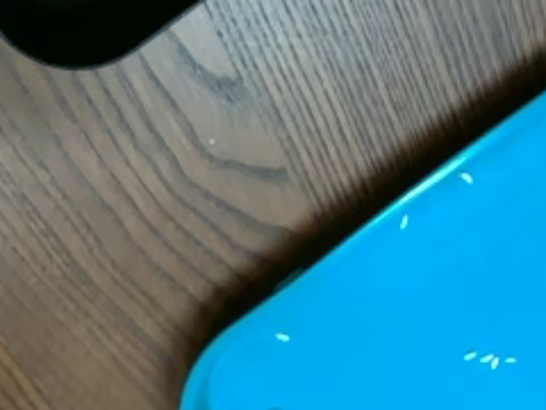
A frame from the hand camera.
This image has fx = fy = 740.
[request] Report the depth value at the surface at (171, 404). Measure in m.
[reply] It's 0.293 metres away.
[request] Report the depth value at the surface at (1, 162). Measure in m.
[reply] It's 0.229 metres away.
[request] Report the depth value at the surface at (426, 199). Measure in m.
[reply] It's 0.283 metres away.
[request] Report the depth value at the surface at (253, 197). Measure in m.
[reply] It's 0.264 metres away.
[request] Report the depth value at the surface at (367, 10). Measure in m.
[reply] It's 0.248 metres away.
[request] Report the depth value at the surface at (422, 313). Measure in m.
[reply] It's 0.305 metres away.
